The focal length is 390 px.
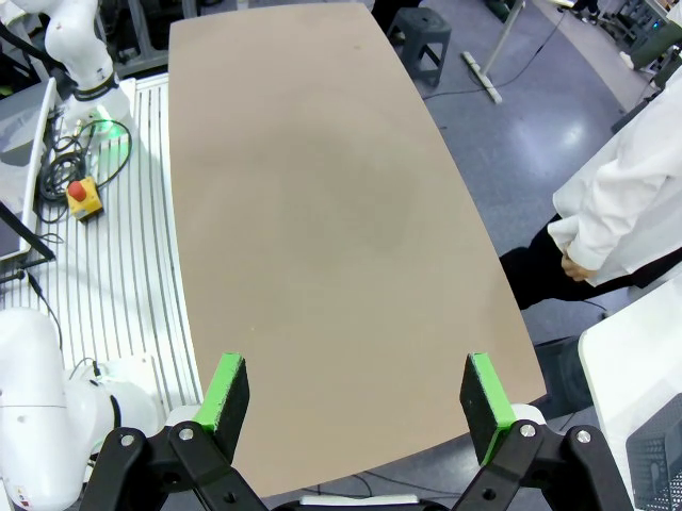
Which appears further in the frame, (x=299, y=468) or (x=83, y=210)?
(x=83, y=210)

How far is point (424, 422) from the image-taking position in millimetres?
606

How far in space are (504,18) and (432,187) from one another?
9.549ft

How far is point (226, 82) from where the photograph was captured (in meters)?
0.820

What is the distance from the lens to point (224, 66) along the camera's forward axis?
33.07 inches

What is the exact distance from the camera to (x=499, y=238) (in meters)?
1.830

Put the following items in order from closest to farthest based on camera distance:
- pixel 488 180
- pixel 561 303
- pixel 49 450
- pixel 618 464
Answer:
pixel 49 450
pixel 618 464
pixel 561 303
pixel 488 180

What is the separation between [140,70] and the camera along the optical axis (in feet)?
5.732

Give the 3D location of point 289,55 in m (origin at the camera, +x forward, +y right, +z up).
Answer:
(0.881, -0.135, 0.530)

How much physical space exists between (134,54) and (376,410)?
218.1 cm

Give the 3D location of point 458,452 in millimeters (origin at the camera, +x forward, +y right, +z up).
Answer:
(1426, 481, -780)

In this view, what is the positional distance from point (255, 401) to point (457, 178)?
0.607m

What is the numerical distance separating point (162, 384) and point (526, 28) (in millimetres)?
3727

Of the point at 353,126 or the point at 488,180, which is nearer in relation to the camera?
the point at 353,126

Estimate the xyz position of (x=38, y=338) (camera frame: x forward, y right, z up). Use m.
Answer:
(0.343, -0.350, -0.085)

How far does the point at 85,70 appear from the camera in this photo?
0.692 m

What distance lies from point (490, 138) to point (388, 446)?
78.76 inches

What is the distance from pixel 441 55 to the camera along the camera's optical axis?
2.006 meters

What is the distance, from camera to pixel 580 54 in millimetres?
2767

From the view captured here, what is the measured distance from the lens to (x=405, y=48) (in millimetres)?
1888

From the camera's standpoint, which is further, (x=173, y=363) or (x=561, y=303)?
(x=561, y=303)

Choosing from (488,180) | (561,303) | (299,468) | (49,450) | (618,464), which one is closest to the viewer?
(49,450)

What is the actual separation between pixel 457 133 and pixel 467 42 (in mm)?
1011
